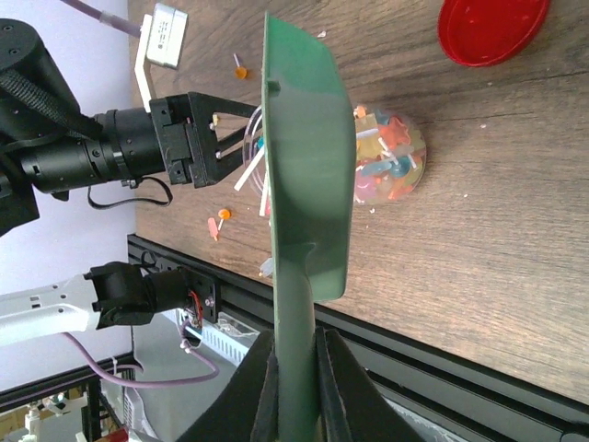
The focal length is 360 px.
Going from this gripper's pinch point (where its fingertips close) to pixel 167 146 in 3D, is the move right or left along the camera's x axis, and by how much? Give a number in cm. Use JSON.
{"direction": "left", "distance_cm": 9.5}

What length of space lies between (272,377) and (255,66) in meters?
0.417

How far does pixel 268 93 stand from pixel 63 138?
25.1 cm

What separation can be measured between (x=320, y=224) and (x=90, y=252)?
809mm

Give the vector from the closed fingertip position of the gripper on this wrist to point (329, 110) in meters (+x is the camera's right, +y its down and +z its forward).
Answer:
(0.008, -0.064, 0.000)

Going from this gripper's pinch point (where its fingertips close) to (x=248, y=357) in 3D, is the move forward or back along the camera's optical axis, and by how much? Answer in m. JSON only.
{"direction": "back", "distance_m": 0.020}

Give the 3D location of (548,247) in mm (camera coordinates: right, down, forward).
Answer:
(161, 17, 223)

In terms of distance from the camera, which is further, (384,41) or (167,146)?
(384,41)

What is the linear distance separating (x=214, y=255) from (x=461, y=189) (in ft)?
1.206

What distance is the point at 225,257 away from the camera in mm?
511

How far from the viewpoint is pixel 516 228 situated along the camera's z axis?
236 mm

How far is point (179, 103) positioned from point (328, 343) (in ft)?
0.792

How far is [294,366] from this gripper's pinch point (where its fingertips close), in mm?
22

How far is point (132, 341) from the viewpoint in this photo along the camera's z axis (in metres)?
0.856

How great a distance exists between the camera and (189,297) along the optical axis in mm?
568

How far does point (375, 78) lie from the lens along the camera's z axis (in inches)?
12.07

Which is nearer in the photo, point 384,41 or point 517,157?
point 517,157

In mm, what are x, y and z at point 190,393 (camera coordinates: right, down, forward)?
(-179, 304, 627)

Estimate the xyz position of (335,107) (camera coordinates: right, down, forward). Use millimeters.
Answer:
(11, -31, 96)

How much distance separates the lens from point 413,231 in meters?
0.291

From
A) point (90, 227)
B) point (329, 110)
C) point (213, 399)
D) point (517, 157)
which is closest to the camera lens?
point (329, 110)

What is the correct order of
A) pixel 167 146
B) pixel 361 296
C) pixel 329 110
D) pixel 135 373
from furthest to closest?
pixel 135 373
pixel 361 296
pixel 167 146
pixel 329 110

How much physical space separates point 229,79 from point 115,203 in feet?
1.322

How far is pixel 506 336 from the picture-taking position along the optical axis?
0.245 m

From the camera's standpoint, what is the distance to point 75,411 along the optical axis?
1240 millimetres

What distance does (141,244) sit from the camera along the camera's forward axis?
2.463 feet
